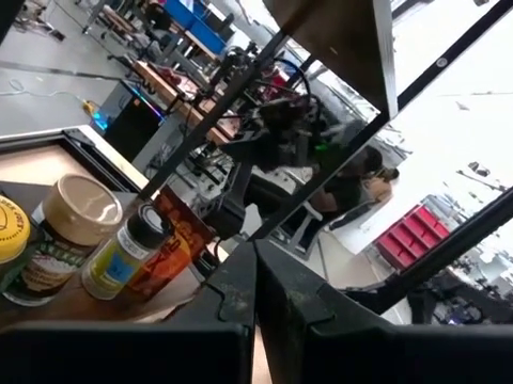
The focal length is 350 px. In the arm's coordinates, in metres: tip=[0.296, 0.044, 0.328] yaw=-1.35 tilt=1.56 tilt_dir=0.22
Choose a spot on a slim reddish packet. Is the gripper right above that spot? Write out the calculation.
Slim reddish packet: pixel (177, 244)
Where the gripper would land: below the picture
Offset right in the picture ≈ 0.058 m
Offset up in the picture ≈ 0.317 m
Picture right, in the arm's axes = (cos(yaw), sin(yaw)) = (cos(-1.35), sin(-1.35)) = (0.219, -0.976)
Picture up, in the arm's axes = (-sin(yaw), cos(yaw)) = (0.976, 0.219)
Move = offset right × picture right + offset up × picture up = 0.058 × (0.219, -0.976) + 0.317 × (0.976, 0.219) = (0.322, 0.013) m
Goal = tip + move = (0.296, 0.044) + (0.322, 0.013) = (0.618, 0.057) m
Length of the move = √(0.322² + 0.013²) = 0.322 m
Lined up (within 0.02 m)? 0.322 ≥ 0.02, so no
